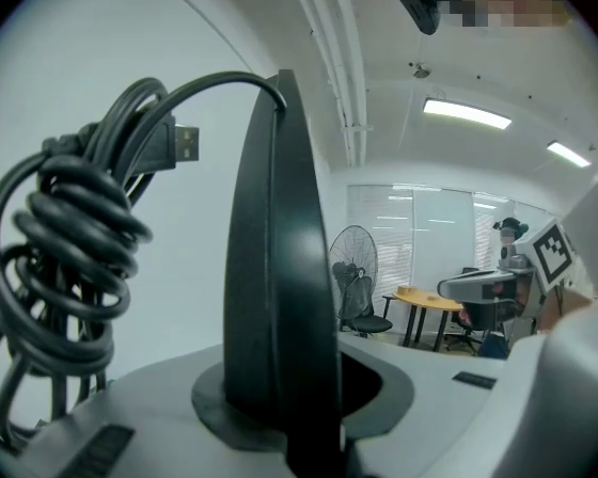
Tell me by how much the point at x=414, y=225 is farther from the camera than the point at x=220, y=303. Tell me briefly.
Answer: 179 centimetres behind.
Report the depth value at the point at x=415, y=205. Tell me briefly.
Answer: Roughly 242 centimetres.
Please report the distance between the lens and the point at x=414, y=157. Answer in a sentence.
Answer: It's about 243 centimetres away.
